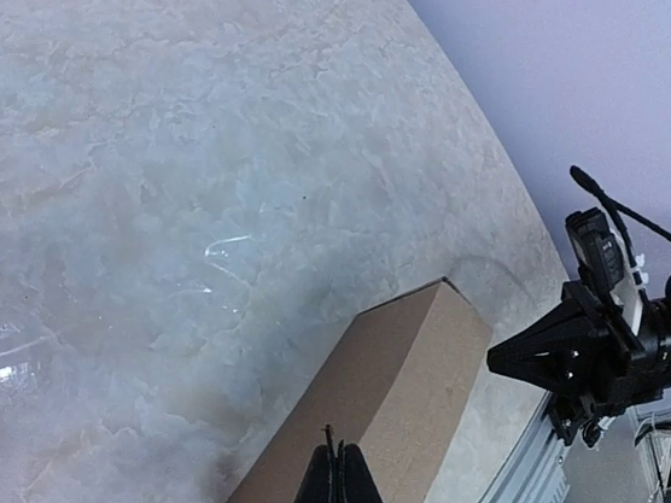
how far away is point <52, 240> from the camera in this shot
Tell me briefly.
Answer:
The z-distance from the camera to point <52, 240> is 21 cm.
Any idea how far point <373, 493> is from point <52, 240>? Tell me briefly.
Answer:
From point <373, 493> to point <52, 240> it is 23 cm.
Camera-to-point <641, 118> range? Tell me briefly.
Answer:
The z-distance from the camera to point <641, 118> is 50 cm.
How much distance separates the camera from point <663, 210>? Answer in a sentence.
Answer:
The distance between the camera and point <663, 210> comes out to 52 cm.
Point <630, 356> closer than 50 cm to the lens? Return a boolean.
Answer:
true
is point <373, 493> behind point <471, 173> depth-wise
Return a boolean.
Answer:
false
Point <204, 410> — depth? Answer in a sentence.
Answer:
The estimated depth of point <204, 410> from the camera is 23 cm.
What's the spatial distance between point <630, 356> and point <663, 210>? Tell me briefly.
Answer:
The distance of point <630, 356> from point <663, 210> is about 44 cm.
